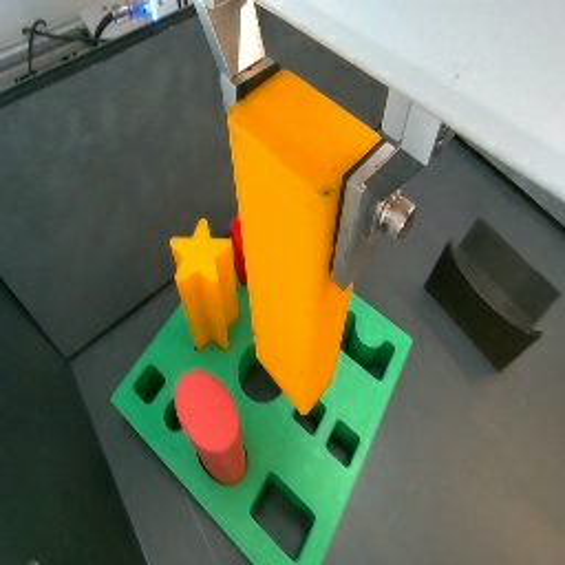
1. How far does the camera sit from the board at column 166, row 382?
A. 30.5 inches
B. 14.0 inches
B. 14.0 inches
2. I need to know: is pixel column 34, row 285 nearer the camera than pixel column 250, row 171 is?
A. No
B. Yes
A. No
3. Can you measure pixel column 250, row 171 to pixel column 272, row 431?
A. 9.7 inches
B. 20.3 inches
A. 9.7 inches
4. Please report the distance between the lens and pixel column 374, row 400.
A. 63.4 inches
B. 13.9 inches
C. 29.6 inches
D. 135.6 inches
B. 13.9 inches
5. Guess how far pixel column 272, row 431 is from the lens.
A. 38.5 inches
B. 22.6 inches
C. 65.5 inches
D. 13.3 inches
D. 13.3 inches
